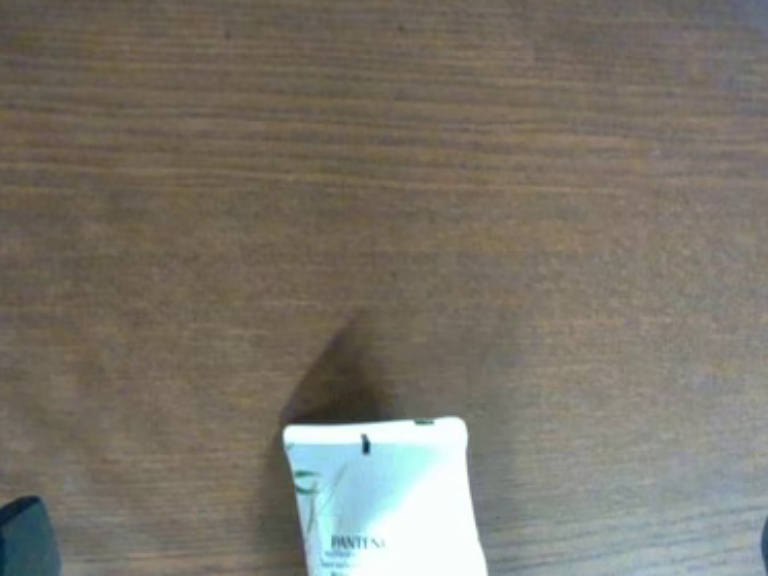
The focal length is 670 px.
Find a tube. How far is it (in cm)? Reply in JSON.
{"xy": [396, 554], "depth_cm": 23.0}
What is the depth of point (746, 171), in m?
0.280
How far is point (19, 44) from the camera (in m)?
0.252
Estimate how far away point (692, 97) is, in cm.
27.7
